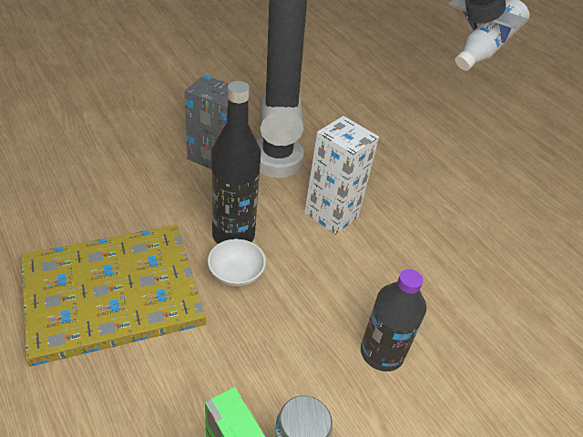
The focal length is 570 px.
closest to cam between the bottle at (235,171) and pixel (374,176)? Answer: Closer: the bottle at (235,171)
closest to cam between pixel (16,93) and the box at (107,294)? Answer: Closer: the box at (107,294)
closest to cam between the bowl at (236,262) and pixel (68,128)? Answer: Closer: the bowl at (236,262)
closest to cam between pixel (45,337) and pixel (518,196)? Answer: Closer: pixel (45,337)
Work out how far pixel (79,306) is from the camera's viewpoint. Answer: 84.5cm from the camera.
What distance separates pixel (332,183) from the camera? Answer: Around 96.6cm.
